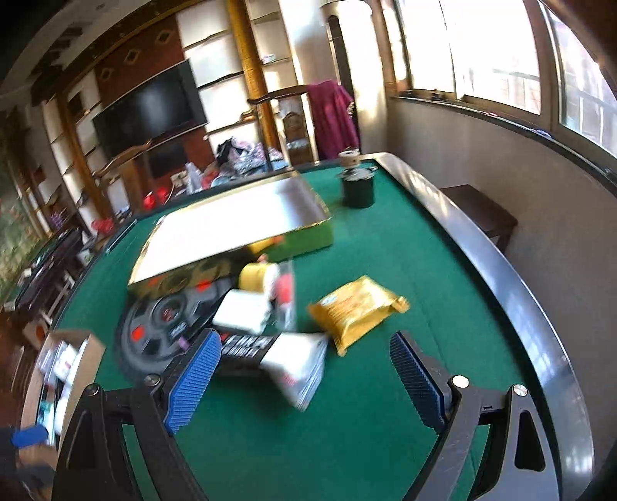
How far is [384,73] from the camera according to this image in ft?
4.25

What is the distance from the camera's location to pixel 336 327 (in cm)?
20.1

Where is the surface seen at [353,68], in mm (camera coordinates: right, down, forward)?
(349, -1419, 1229)

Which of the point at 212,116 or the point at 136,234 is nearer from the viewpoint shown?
the point at 136,234

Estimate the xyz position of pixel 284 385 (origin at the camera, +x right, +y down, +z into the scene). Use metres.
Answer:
(-0.015, 0.089, 0.161)

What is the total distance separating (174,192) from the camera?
2.04 metres

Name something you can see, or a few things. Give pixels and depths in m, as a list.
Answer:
- yellow tape roll [256, 276]: 0.254 m
- white box [243, 310]: 0.238 m
- yellow packet [356, 308]: 0.207 m
- dark jar [359, 185]: 0.364 m

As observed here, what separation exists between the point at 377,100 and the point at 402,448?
1.97m

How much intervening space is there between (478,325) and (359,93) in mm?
1789

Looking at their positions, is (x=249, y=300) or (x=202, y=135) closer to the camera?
(x=249, y=300)

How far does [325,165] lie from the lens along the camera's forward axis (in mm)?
573

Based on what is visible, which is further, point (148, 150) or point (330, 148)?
point (148, 150)

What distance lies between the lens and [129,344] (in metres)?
0.25

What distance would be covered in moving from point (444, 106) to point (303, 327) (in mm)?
1440

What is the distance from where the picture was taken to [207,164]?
2.00 metres

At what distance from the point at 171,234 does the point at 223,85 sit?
193.5cm

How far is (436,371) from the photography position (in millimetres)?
73

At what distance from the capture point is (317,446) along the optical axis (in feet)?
0.48
